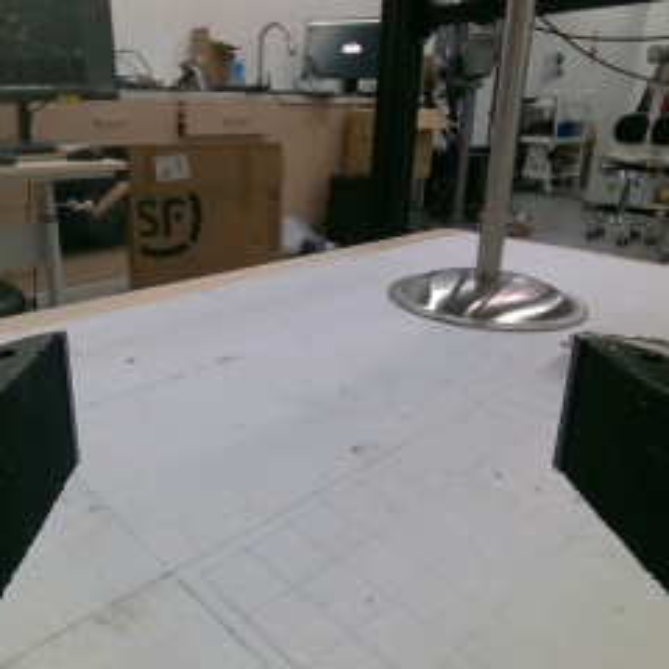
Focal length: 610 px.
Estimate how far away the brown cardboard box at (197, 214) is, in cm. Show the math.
True size: about 48.8 cm
Opposite edges: (132, 214), (280, 214)
Size in pixels = 280 - 132 = 148 px
Depth = focal length * true size / size in pixels = 610 * 48.8 / 148 = 201.1 cm
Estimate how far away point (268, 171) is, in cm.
198.5
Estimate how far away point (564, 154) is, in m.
4.608
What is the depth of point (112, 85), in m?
1.864
